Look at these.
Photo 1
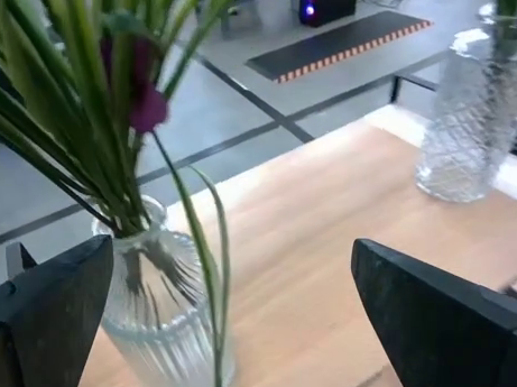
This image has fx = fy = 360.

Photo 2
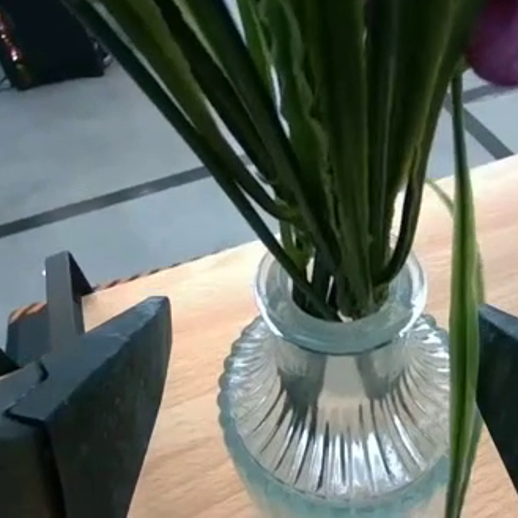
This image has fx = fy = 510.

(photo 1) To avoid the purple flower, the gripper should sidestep right.
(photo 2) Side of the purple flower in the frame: right.
